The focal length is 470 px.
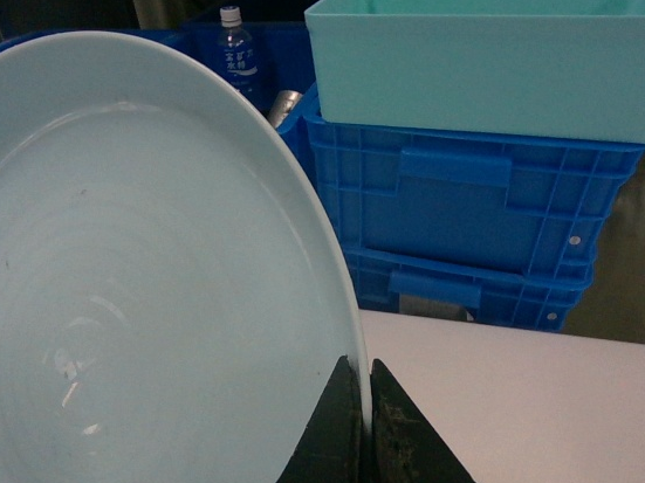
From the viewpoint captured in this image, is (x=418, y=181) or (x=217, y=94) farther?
(x=418, y=181)

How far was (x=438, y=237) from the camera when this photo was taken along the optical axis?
52.2 centimetres

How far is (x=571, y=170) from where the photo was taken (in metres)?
0.433

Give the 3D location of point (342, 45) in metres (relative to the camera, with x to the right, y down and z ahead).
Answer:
(0.017, -0.173, 0.421)

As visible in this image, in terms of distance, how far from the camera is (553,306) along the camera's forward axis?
1.740 ft

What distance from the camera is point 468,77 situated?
40.8 centimetres

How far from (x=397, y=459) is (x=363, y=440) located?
0.016 meters

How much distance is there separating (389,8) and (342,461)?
2.072 ft

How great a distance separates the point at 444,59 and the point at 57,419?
38.7cm

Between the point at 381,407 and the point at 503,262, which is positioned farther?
the point at 503,262

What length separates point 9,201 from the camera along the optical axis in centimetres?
14.1

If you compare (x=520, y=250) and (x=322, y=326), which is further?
(x=520, y=250)

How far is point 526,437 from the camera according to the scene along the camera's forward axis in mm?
421

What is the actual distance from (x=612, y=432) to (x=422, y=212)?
27.4 centimetres

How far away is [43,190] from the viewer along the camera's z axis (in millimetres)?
138

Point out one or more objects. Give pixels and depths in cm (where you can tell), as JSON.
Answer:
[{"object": "white table", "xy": [542, 419], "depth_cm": 43.5}, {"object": "teal bin", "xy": [484, 45]}, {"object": "pale blue tray", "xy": [122, 326], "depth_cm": 12.6}]

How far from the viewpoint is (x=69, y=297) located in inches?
5.24

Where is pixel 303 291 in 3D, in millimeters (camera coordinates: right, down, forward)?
(-4, 11, 104)
